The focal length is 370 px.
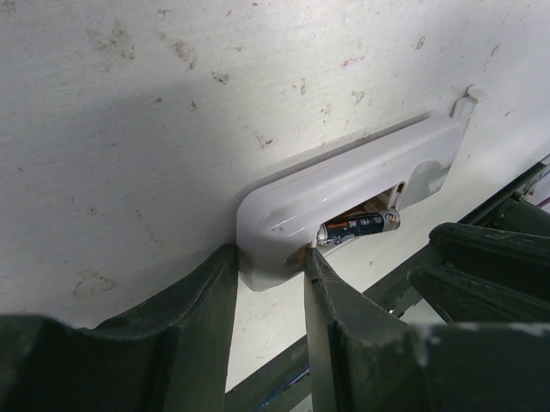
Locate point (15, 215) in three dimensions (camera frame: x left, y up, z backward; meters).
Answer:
(0.062, -0.002, -0.090)

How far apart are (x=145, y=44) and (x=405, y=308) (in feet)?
1.317

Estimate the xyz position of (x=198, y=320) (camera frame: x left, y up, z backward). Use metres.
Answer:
(0.016, -0.024, -0.078)

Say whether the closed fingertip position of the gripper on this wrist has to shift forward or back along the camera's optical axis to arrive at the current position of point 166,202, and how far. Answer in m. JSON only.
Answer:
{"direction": "back", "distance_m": 0.032}

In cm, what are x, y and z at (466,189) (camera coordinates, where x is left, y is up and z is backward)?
(-16.2, 1.4, -31.0)

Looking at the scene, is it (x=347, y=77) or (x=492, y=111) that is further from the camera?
(x=492, y=111)

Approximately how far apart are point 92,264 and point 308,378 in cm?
26.0

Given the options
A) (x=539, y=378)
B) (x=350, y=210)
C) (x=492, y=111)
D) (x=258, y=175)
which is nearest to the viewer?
(x=539, y=378)

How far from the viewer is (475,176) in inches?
12.13

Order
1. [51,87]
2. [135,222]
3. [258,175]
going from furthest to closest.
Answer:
[258,175] → [135,222] → [51,87]

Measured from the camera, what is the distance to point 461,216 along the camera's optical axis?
353 mm

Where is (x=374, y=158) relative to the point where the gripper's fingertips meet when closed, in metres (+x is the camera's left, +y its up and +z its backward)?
(-0.042, 0.038, -0.002)

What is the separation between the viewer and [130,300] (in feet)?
0.431

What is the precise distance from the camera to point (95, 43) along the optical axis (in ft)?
0.263

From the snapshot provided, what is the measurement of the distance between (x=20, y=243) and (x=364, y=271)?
0.720 ft

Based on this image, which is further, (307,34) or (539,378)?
(307,34)

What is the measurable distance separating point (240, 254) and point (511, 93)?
0.231 meters

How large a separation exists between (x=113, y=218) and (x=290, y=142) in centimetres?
6.6

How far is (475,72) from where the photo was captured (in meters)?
0.200

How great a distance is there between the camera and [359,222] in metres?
0.159

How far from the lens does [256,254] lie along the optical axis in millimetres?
135

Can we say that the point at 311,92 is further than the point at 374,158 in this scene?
No

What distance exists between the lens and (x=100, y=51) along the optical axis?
0.268ft

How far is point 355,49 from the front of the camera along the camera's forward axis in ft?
0.431

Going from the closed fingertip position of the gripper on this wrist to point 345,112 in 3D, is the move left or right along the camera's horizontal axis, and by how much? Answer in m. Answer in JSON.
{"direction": "right", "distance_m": 0.030}

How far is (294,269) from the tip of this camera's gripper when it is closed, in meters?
0.012

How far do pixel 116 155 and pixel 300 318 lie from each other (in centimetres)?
17.5
